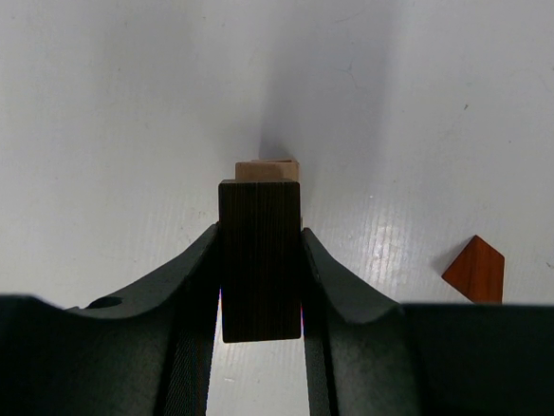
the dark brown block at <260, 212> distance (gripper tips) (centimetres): 1.8
